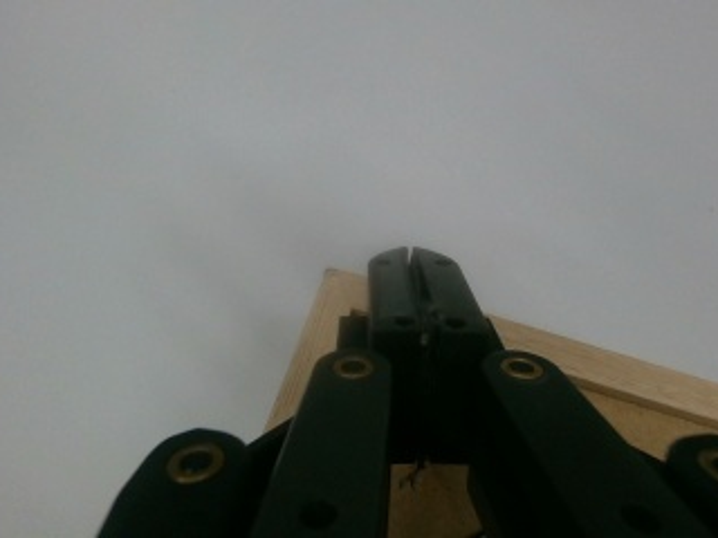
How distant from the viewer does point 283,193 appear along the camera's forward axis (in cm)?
16.3

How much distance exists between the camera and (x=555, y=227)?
16.5 centimetres

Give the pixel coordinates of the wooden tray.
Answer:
(319, 337)

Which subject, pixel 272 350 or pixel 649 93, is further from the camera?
pixel 649 93

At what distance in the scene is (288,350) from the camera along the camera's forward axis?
13.7 centimetres

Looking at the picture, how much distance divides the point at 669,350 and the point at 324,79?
15.2 centimetres

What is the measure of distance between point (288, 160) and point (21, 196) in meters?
0.085

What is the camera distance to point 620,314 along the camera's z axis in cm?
15.1

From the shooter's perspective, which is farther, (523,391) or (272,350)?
(272,350)

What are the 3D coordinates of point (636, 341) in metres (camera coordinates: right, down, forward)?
(0.084, 0.022, 0.147)

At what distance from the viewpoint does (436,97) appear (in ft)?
0.624

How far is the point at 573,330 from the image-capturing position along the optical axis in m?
0.147

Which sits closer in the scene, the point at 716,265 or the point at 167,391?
the point at 167,391

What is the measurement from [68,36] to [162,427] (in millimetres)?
159

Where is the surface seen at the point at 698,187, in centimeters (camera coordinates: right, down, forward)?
(12.6, -3.0, 17.9)

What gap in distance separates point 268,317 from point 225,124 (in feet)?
0.252

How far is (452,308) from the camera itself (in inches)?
3.36

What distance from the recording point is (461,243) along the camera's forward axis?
0.521ft
